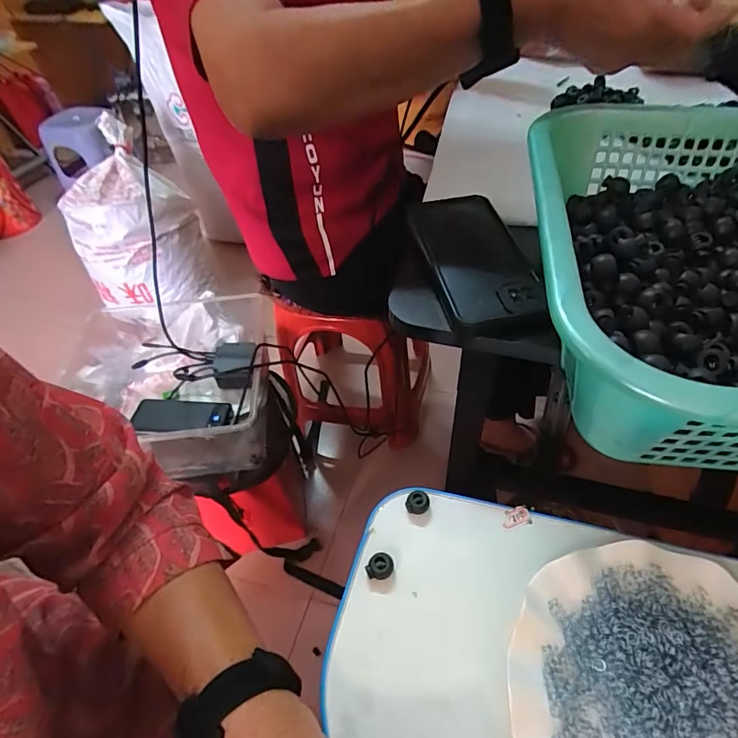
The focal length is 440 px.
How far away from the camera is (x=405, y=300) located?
0.36 meters

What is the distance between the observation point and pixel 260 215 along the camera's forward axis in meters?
0.69

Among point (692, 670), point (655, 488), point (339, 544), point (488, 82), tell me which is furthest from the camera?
point (339, 544)

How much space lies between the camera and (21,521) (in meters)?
0.26

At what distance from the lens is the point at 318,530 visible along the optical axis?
1008 millimetres

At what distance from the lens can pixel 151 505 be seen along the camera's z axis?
1.047 feet

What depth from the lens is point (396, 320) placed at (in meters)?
0.35

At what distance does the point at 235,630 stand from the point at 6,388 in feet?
0.60

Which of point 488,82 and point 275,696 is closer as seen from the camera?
point 275,696

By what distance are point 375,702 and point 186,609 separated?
0.13 metres

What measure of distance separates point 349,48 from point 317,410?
829 mm

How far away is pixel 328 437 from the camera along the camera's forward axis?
1.11m

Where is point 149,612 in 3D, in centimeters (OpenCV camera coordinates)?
(-13.1, 14.7, 27.5)

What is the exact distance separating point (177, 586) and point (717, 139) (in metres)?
0.51

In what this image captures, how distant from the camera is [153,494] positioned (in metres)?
0.33

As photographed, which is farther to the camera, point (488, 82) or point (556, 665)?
point (488, 82)

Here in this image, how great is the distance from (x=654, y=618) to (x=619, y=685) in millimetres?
45

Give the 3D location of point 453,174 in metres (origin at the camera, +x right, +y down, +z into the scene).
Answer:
(0.115, -0.258, 0.595)

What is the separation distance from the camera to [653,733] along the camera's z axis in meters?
0.22

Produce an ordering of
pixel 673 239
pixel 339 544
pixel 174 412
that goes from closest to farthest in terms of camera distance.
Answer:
pixel 673 239
pixel 174 412
pixel 339 544

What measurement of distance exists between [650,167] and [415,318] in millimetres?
234

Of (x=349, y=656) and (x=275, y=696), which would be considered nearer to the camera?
(x=275, y=696)

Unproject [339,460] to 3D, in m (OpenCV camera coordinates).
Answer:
(-0.069, 0.233, 1.123)
